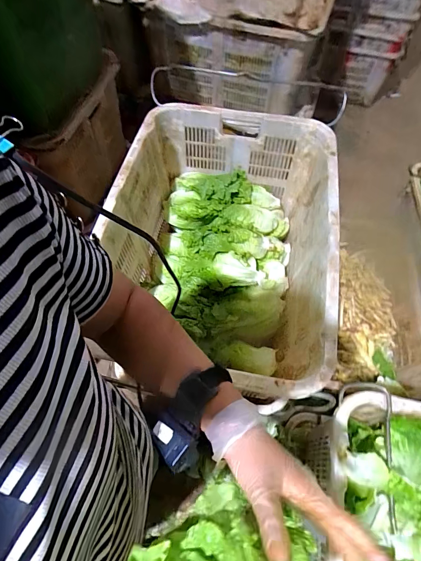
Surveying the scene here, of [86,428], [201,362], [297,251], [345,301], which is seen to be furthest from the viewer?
[345,301]

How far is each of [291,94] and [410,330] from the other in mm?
1031

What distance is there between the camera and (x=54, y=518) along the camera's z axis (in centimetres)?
19.9

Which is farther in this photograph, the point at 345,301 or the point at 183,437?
the point at 345,301

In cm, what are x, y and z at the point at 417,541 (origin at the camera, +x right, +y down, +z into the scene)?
(33.4, 42.2, 51.6)

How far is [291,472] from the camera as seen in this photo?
0.281 metres

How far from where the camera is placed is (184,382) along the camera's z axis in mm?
337

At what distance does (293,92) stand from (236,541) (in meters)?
1.445

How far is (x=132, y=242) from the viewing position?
80.8cm

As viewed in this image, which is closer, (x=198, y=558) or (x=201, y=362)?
(x=198, y=558)

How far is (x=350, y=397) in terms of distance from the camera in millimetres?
635

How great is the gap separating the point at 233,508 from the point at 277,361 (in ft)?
1.504

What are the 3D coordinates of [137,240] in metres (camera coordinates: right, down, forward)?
(-0.187, -0.103, 0.822)

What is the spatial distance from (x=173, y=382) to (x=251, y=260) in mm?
580

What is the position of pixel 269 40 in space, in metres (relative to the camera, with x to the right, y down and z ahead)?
(0.192, -0.782, 1.044)

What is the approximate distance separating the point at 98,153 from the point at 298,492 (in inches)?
37.54

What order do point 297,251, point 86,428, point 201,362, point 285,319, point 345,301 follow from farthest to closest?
1. point 345,301
2. point 297,251
3. point 285,319
4. point 201,362
5. point 86,428

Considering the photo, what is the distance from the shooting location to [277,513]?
0.243 metres

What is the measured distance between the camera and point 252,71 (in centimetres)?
121.9

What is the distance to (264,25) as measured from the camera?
0.979 meters

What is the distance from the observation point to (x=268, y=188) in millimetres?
1009

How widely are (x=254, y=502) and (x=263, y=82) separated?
1.328 meters
